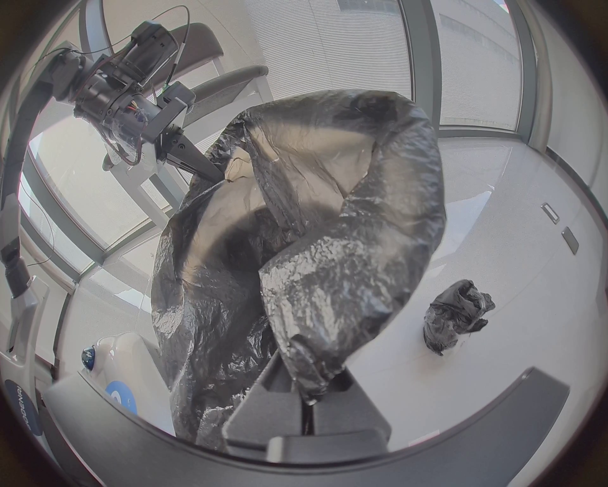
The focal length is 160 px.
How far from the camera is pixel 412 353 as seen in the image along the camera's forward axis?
24.8 cm

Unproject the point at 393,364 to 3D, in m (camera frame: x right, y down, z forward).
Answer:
(0.175, 0.234, 0.248)

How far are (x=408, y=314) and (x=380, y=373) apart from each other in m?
0.133

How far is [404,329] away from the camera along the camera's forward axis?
0.916 ft

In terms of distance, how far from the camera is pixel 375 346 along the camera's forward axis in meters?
0.279

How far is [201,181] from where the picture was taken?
0.170 metres

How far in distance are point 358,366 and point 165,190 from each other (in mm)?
1083

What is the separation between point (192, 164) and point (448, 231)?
0.583 meters

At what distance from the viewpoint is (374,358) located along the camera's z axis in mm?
266

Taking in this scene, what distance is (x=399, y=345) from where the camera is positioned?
265 mm

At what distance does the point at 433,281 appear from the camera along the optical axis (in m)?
0.312

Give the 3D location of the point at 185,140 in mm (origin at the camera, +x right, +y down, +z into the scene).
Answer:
(-130, -114, 137)

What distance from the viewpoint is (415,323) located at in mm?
277

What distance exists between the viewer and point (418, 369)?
226 millimetres

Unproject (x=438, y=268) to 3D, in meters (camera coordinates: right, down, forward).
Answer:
(0.327, 0.057, 0.324)
